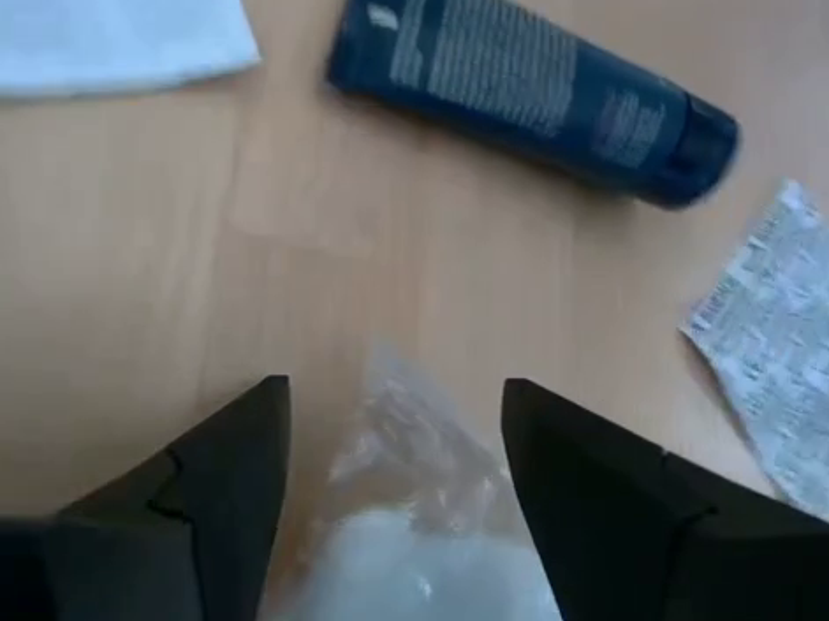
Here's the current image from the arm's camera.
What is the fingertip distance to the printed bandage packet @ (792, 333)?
~16.2cm
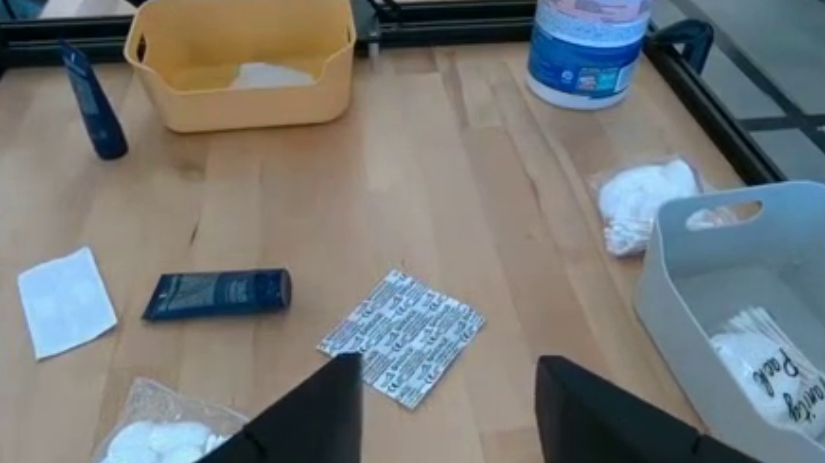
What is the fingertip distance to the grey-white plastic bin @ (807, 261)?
~44.0cm
